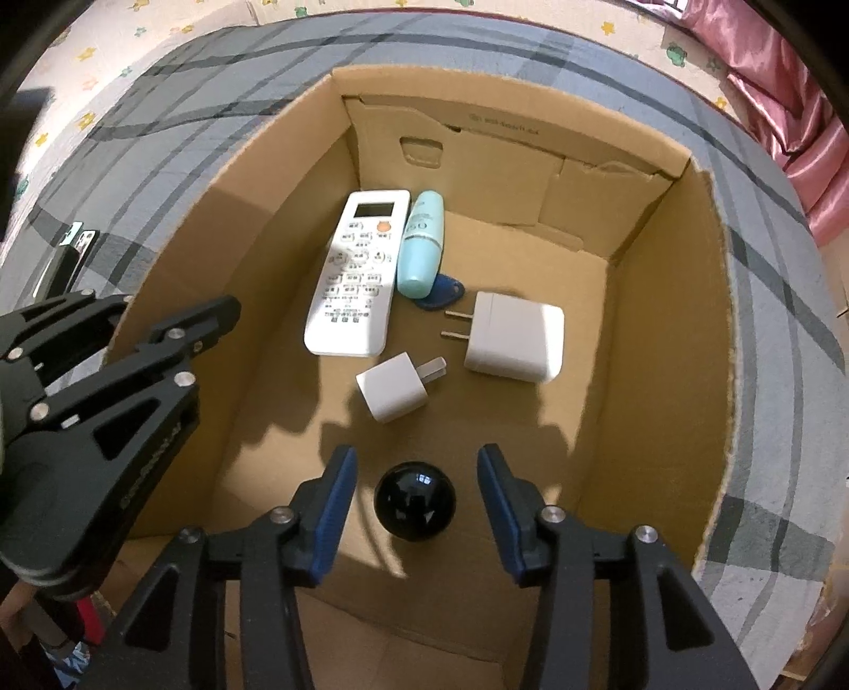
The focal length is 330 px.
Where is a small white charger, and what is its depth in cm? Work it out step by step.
Position in the image: (392, 390)
Edge pixels: (365, 402), (446, 362)
Size in the image = sqrt((446 - 365)^2 + (402 - 362)^2) = 90 px
Real size: about 4.5 cm
Depth = focal length * real size / size in the image = 330 * 4.5 / 90 = 16.5 cm
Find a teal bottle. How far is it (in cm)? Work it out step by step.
Position in the image: (421, 244)
Edge pixels: (401, 241), (443, 248)
Size in the image = sqrt((443 - 401)^2 + (248 - 241)^2) = 43 px
Real size: about 2.6 cm
Depth = focal length * real size / size in the image = 330 * 2.6 / 43 = 20.0 cm
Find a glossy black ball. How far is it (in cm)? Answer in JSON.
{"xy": [415, 502], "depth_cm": 12.8}
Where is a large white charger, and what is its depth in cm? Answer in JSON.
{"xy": [517, 342], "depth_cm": 16.2}
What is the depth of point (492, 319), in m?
0.17
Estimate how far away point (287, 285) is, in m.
0.19
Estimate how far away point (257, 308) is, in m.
0.17
